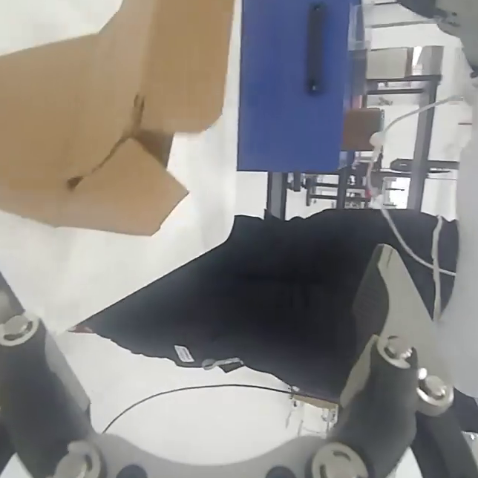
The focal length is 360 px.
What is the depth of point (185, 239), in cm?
44.2
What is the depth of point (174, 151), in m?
0.395
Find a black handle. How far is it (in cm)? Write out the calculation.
Pixel: (316, 12)
Endpoints: (313, 94), (317, 3)
Size in pixels = √((317 - 313)² + (94 - 3)²) = 91 px
Actual size ≈ 13.9 cm
Depth = focal length × actual size / size in pixels = 360 × 13.9 / 91 = 55.0 cm
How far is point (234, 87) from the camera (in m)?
0.531
